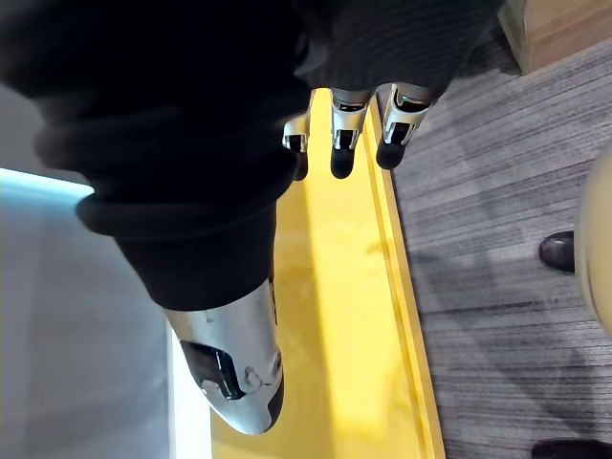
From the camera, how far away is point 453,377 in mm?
565

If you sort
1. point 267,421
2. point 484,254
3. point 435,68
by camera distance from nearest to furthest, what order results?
point 435,68 < point 267,421 < point 484,254

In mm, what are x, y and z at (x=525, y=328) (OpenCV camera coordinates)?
(395, 154, 509)

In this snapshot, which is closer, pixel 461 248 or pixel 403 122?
pixel 403 122

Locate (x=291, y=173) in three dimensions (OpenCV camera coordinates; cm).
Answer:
(-0.2, -1.4, 6.2)

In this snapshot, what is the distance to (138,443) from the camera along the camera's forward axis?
756 millimetres

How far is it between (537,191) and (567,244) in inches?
4.06

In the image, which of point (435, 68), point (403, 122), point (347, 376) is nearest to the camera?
point (435, 68)

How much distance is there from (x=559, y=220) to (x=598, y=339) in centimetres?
19.8

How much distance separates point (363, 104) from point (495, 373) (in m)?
0.59

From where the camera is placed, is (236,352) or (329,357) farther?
(329,357)

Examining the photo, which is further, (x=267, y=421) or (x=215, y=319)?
(x=267, y=421)

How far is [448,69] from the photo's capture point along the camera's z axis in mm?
68

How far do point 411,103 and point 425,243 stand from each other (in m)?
0.56

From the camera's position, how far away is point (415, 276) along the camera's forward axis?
62.7 centimetres

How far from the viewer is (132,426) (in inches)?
29.86

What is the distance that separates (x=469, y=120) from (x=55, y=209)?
1019 millimetres

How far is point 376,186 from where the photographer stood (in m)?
0.48

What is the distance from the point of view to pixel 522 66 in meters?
0.53

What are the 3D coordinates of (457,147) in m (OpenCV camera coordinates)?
(0.329, -0.192, 0.607)

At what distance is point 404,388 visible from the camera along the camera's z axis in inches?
15.93

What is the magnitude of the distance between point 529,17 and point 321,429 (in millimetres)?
715

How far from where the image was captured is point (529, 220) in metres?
0.52
